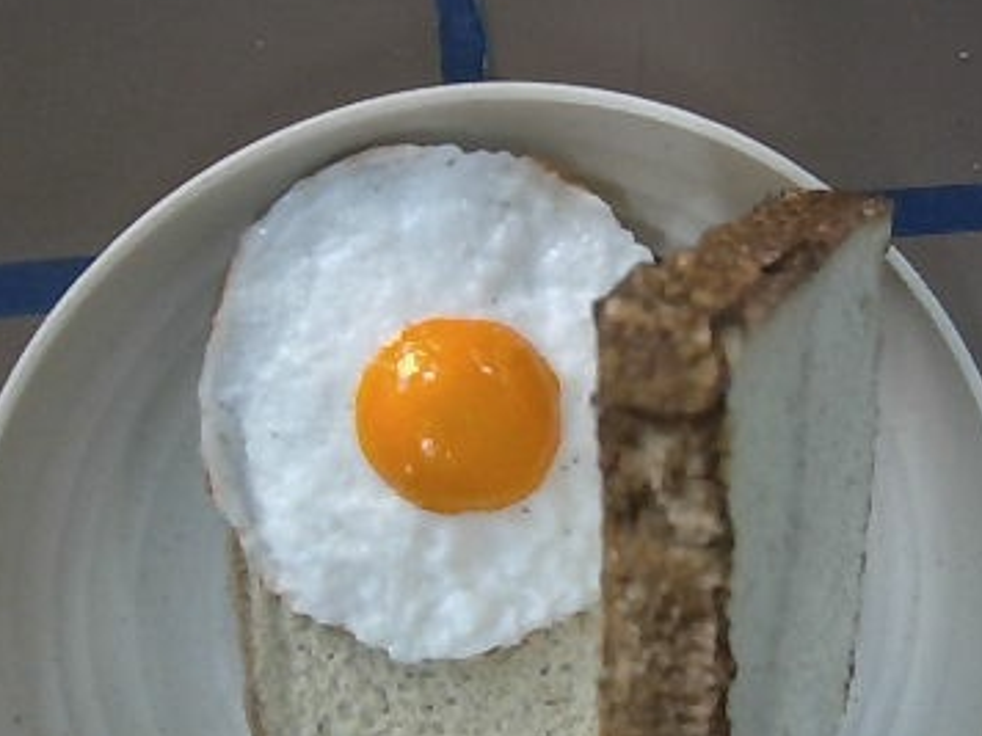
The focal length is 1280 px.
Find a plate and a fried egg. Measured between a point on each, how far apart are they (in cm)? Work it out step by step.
Plate: pixel (39, 649), depth ~ 22.7 cm
Fried egg: pixel (453, 417), depth ~ 21.9 cm
Gap in the image plane ~ 8.5 cm
Depth gap = 22.7 - 21.9 = 0.8 cm
Distance = sqrt(gap in the image plane**2 + depth gap**2) = sqrt(8.5**2 + 0.8**2) = 8.5 cm
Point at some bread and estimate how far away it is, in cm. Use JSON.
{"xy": [663, 536], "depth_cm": 15.5}
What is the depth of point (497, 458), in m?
0.223
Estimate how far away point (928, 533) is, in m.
0.257
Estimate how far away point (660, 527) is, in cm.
15.5
